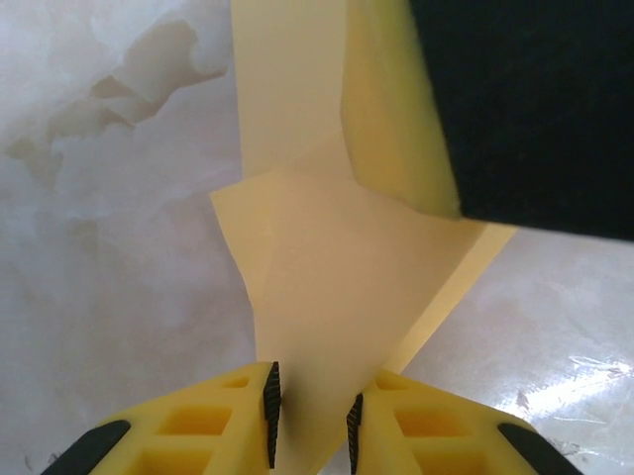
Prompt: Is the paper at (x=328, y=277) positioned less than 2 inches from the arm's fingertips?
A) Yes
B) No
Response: A) Yes

